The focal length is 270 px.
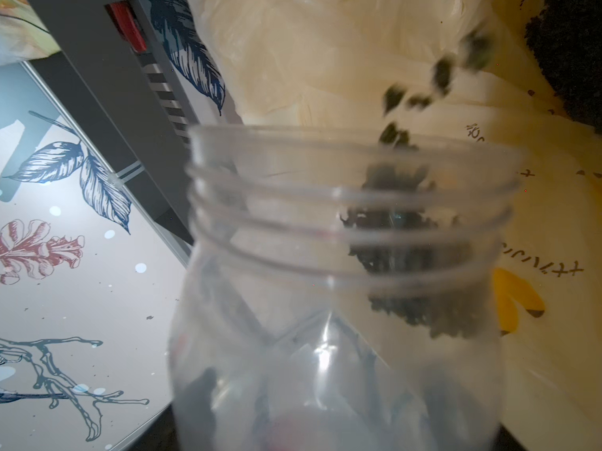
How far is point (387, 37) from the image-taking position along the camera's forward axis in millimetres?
170

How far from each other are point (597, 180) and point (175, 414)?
30.4 centimetres

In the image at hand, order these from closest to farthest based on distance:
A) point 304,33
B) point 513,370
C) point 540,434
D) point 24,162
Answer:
point 540,434 → point 513,370 → point 304,33 → point 24,162

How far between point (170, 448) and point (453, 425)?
0.248 ft

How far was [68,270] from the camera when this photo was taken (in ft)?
1.29

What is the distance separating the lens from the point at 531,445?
0.11 m

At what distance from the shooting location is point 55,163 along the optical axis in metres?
0.34

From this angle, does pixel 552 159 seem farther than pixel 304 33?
Yes

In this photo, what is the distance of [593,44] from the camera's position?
0.21 m

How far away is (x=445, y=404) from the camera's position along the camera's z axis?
0.08m

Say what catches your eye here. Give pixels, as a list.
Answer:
- jar (340,299)

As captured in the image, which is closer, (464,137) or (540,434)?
(540,434)

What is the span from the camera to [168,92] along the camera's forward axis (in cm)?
21.8

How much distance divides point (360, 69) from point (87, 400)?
650 mm

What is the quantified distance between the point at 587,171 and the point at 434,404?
0.780ft

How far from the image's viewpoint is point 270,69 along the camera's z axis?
168mm

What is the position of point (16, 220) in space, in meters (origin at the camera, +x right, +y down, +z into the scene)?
(-0.342, -0.006, 0.342)

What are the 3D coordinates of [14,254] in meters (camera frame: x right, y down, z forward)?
(-0.358, 0.034, 0.356)
